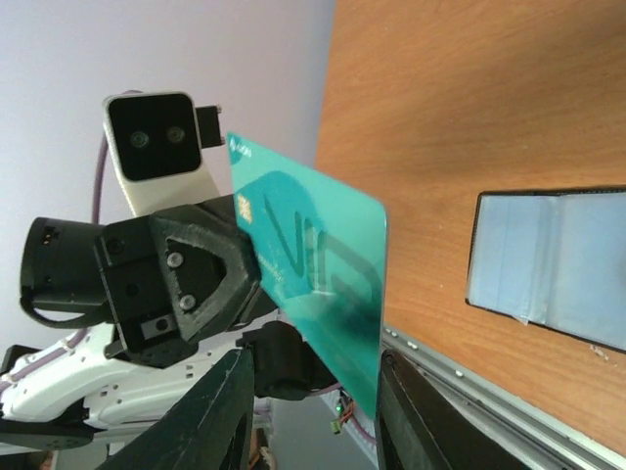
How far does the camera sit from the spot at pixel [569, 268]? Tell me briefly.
Roughly 26.3cm from the viewpoint.
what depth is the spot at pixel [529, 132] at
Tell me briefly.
Roughly 31.3cm from the viewpoint.
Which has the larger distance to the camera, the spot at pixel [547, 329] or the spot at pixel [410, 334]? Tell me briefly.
The spot at pixel [410, 334] is more distant.
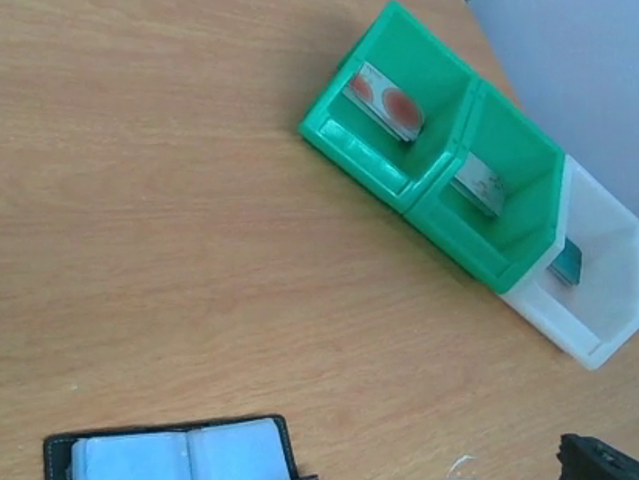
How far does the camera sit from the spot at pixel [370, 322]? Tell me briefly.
Roughly 49.5cm from the viewpoint.
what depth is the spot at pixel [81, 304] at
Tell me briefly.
Roughly 36.4cm from the viewpoint.
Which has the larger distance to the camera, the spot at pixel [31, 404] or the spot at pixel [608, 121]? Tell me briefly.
The spot at pixel [608, 121] is more distant.
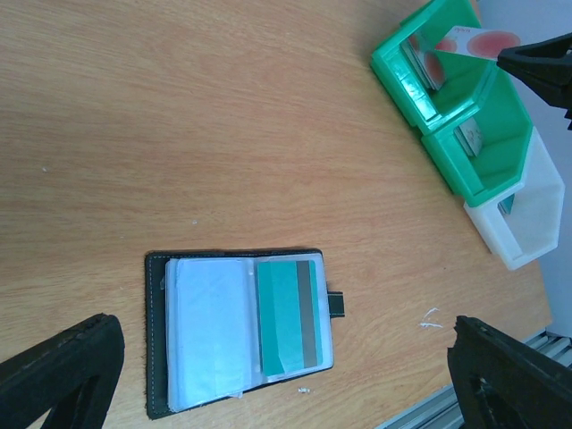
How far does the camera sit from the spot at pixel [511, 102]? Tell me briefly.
Roughly 50.6cm from the viewpoint.
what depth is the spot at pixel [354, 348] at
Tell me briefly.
Roughly 32.7cm from the viewpoint.
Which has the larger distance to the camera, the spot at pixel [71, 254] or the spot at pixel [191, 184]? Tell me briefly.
The spot at pixel [191, 184] is more distant.
